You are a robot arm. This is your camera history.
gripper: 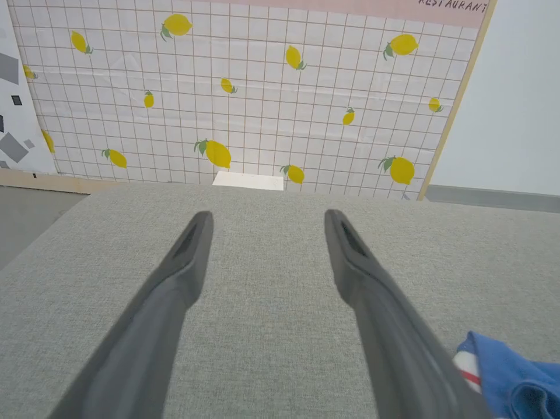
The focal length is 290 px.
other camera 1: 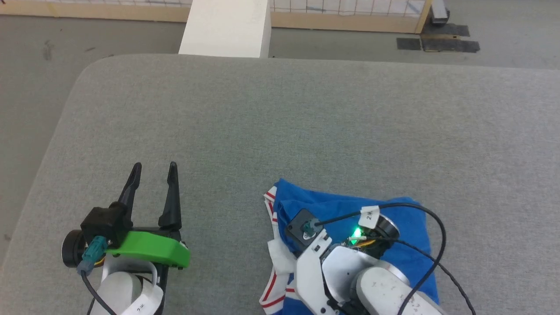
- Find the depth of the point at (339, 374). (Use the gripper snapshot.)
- The camera is 19.5 cm from the point at (339, 374).
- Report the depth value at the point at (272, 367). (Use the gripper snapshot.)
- Approximately 19.5 cm.
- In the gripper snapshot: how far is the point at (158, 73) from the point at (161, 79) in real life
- It comes to 1.5 cm.
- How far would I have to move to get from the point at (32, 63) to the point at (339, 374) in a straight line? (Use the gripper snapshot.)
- I'd say 99.9 cm.
